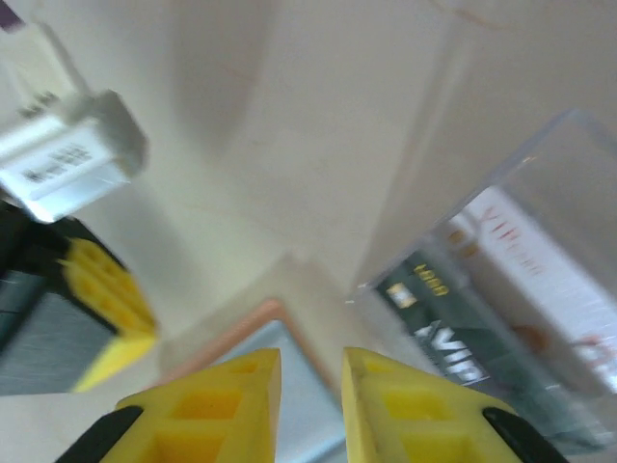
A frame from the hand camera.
> From the camera, how far is the credit cards at [448, 333] (mm)? A rough figure will do.
161 mm.
> I want the depth gap: how far behind pixel [550, 441] is pixel [351, 273] (mm)? A rough figure will do.
Roughly 65 mm farther from the camera.
> What's the camera's distance to pixel [279, 382] (mm)? A rough figure will do.
Close to 92 mm.
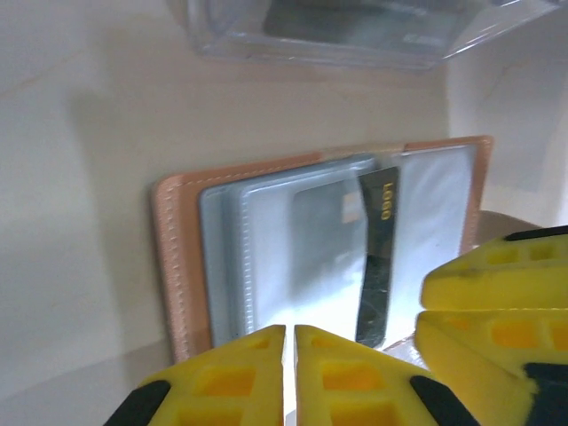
> From the camera, how far is pixel [318, 59] (mm)? A rough figure will do.
115 mm.
> I want the depth gap: how far behind pixel [288, 188] is the narrow dark strip at [377, 257] (mm)? A rough figure will do.
Roughly 36 mm farther from the camera.
> What's the camera's distance to pixel [486, 367] (mm)? A rough figure will do.
Close to 88 mm.
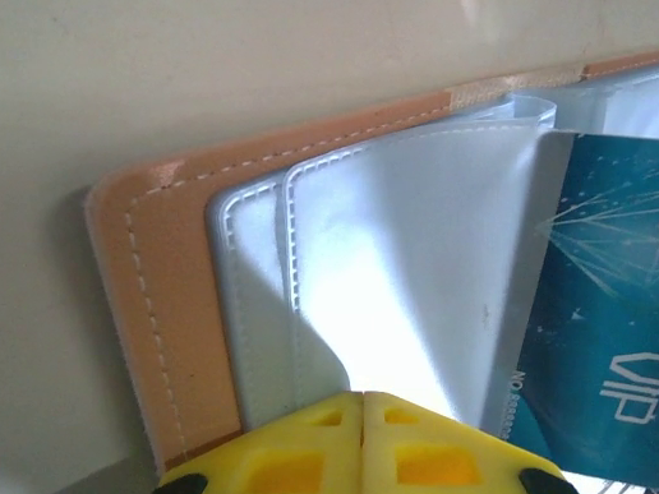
> From the camera, how far is pixel [526, 333] (mm)? A rough figure will do.
122 mm.
> I want the depth gap: how far behind the card holder at [181, 310] is pixel [566, 124] (mm)? A rough figure will do.
Roughly 43 mm farther from the camera.
> What's the camera's distance to the table at [201, 41] (mm)? A rough figure will do.
Close to 60 mm.
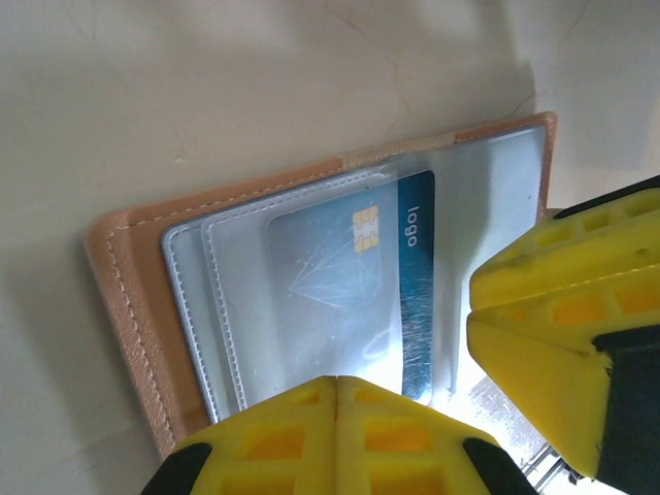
> From the camera, how far is pixel [179, 366] (mm)? A rough figure will do.
87 mm.
> I want the depth gap: how far behind the card holder at [119, 309] is pixel [533, 234] (mm)? A rough figure will do.
Roughly 49 mm farther from the camera.
> What's the camera's distance to pixel [538, 164] (mm)? A rough figure will do.
Close to 147 mm.
